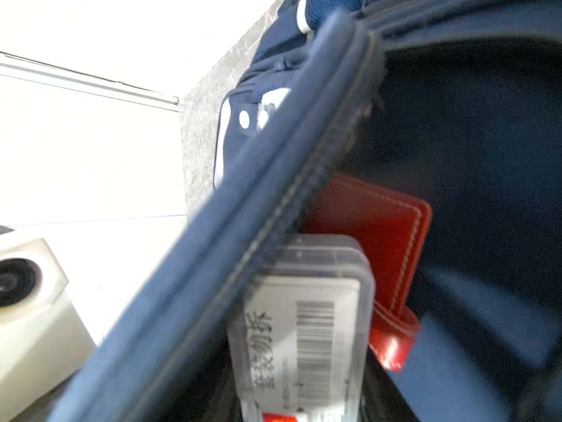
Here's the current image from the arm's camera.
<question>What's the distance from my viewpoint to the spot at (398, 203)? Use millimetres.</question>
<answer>96 mm</answer>
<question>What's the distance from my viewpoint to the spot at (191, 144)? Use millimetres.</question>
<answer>608 mm</answer>
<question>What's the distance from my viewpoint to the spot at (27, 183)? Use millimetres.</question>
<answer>558 mm</answer>
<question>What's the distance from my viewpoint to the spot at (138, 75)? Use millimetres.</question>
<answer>579 mm</answer>
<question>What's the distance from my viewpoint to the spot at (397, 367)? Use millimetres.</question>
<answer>100 mm</answer>
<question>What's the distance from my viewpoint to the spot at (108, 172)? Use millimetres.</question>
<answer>630 mm</answer>
